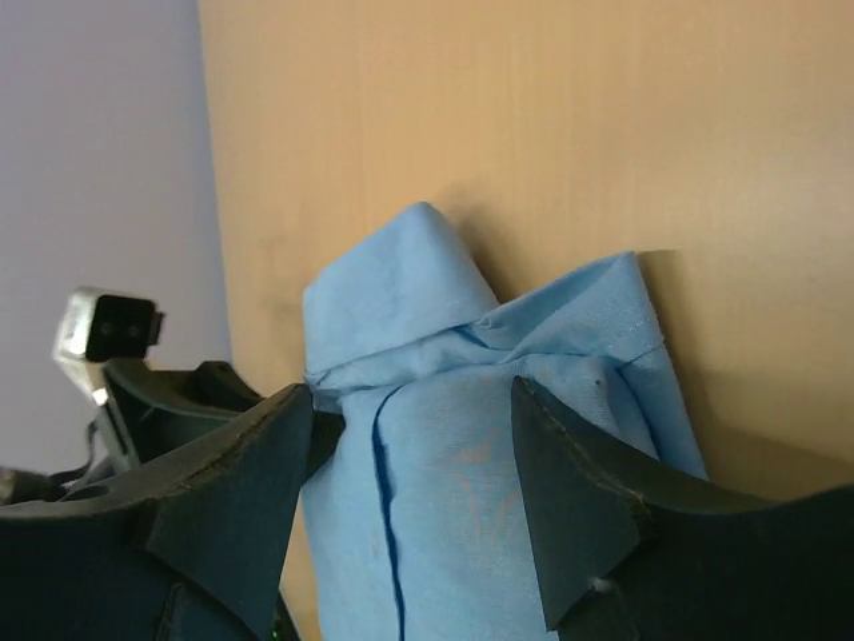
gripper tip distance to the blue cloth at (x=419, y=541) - 0.061m
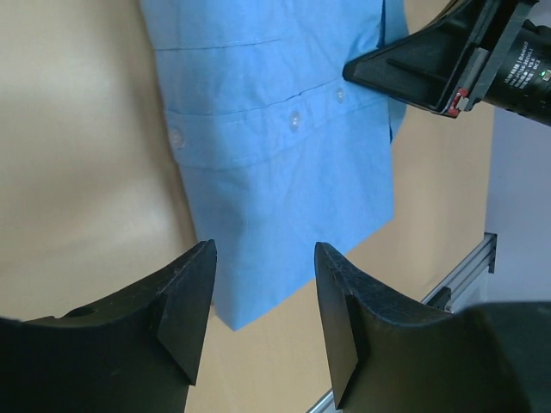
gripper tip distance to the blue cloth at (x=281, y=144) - 0.093m
